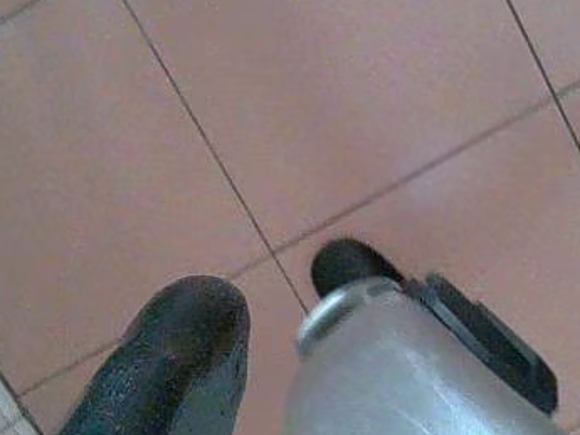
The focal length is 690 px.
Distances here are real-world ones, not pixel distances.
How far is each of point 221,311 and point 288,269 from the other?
0.575 m

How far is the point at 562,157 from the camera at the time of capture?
1.979 feet

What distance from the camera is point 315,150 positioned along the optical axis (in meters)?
0.638

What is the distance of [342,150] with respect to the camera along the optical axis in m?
0.633

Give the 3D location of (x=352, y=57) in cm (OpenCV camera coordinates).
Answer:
(5.7, -14.2, 62.5)

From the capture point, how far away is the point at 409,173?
2.053ft

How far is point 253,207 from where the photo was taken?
65.4 centimetres

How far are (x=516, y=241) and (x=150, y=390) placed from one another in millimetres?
591

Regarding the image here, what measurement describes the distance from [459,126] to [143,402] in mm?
580

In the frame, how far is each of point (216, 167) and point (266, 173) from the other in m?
0.047

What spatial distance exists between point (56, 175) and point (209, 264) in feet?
0.537

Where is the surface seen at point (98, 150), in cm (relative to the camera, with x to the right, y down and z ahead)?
(-17.5, -6.1, 67.1)

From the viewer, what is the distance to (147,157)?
2.168 ft

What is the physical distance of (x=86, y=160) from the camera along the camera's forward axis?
0.674m

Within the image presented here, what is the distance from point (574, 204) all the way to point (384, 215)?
0.176 meters

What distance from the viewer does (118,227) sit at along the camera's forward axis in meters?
0.671

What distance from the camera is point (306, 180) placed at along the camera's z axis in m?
0.642

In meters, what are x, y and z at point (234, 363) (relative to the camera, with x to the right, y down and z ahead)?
(-0.007, 0.020, 0.093)
